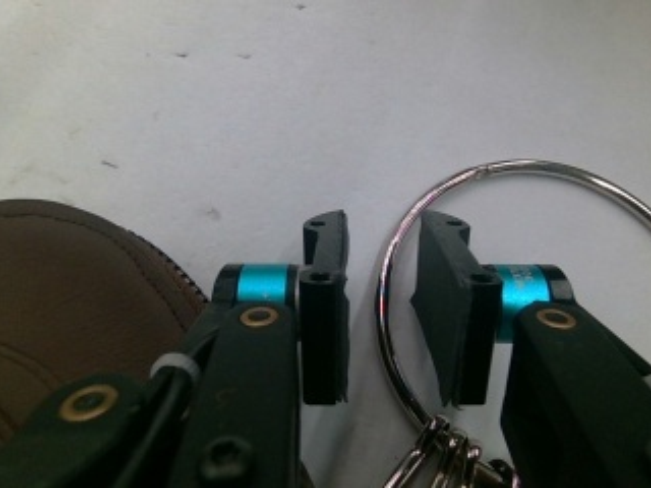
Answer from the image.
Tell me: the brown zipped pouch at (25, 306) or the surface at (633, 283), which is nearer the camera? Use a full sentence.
Depth-wise, of the brown zipped pouch at (25, 306) and the surface at (633, 283), the nearer is the brown zipped pouch at (25, 306).
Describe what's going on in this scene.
The two dark jaws of a gripper reach in over a pale, lightly marked surface, with one jaw overlapping a large shiny metal ring. Smaller metal links hang at the bottom of the ring, and a brown stitched item with a rounded edge lies at the left.
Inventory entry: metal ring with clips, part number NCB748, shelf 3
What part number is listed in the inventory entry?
NCB748
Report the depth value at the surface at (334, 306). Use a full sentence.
The surface at (334, 306) has a depth from the camera of 0.073 m.
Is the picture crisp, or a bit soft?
It's a bit soft and grainy, with fine details not very crisp.
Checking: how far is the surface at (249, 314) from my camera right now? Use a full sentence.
The photo places the surface at (249, 314) at a depth of 0.068 m.
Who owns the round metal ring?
The photo doesn't show who owns it.
